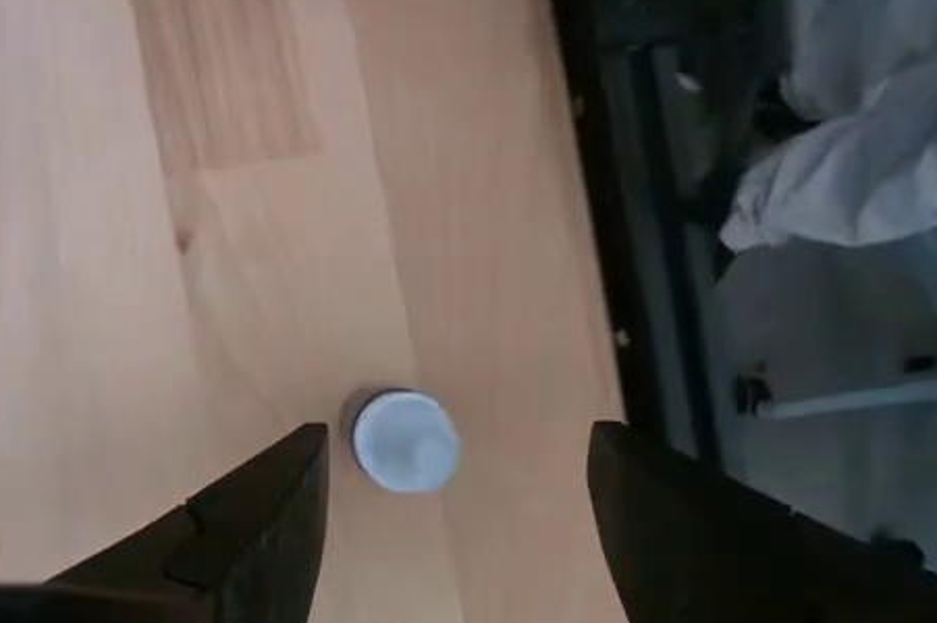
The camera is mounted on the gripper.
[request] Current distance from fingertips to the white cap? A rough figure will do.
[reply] roughly 0.03 m
